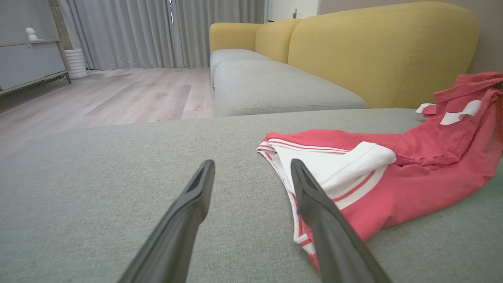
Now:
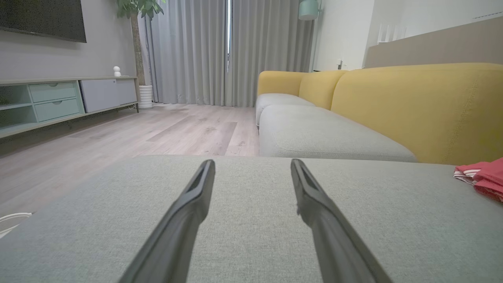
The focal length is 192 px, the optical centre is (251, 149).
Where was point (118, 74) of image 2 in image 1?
[33, 37]
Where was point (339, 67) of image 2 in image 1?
[294, 15]
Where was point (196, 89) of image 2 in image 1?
[138, 49]
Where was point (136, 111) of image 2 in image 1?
[67, 82]
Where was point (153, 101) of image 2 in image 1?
[88, 68]
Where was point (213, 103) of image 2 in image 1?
[162, 66]
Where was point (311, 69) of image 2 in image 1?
[266, 19]
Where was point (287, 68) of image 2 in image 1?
[240, 19]
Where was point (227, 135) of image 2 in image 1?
[181, 99]
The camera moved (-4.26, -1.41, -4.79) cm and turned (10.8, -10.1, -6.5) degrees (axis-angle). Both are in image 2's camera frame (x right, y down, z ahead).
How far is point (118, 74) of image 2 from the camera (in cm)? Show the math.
In image 1: (33, 37)
Lens distortion: too large to triangulate
Depth by eye ≈ 252.5 cm
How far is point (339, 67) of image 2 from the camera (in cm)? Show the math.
In image 1: (294, 15)
Lens distortion: small
Corrected for the turn = (294, 15) rotated by (-10.8, 10.1, 6.5) degrees = (337, 64)
Parallax in y = 64 − 67 = -3 px, too small to triangulate
Depth by eye ≈ 217.1 cm
